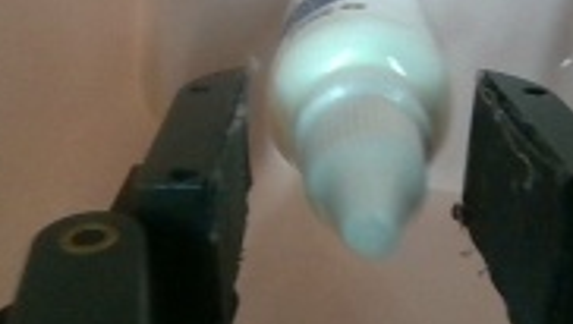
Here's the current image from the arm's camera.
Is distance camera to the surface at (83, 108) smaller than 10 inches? Yes.
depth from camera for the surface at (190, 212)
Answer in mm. 78 millimeters.
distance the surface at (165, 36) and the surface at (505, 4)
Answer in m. 0.08 meters.
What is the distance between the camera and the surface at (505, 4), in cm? 14 centimeters.
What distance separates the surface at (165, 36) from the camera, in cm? 15 centimeters.
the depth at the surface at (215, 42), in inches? 6 inches.
